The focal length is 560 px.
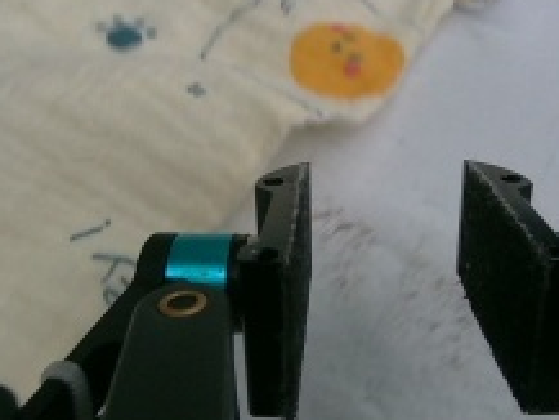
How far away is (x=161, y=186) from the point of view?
148mm

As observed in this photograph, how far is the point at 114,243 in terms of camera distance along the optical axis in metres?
0.140

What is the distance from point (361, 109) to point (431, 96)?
23 mm

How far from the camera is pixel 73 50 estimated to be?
0.560 feet

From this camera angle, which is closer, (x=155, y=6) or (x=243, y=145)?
(x=243, y=145)

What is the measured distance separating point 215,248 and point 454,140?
0.104 m

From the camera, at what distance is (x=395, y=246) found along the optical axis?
0.468 ft

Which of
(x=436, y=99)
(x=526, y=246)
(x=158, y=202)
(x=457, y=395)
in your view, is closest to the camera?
(x=526, y=246)

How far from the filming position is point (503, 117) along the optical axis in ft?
0.546

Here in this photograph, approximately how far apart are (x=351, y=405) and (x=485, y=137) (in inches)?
3.46

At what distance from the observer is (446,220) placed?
0.147 meters

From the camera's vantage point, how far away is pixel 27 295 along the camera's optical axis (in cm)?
13.3

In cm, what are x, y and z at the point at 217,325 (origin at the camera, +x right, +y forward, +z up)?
(-0.7, 6.5, -1.3)

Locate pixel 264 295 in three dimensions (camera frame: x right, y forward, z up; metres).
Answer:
(-0.002, 0.073, -0.011)

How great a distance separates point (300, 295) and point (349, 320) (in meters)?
0.050

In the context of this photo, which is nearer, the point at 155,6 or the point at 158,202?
the point at 158,202

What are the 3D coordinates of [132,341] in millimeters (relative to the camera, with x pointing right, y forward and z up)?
(-16, 64, -14)

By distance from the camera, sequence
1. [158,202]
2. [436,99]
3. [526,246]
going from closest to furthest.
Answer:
1. [526,246]
2. [158,202]
3. [436,99]

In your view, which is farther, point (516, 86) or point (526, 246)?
point (516, 86)

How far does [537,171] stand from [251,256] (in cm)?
11.5

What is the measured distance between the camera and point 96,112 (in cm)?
15.9

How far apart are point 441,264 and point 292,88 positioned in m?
0.068

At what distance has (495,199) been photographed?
0.087 meters
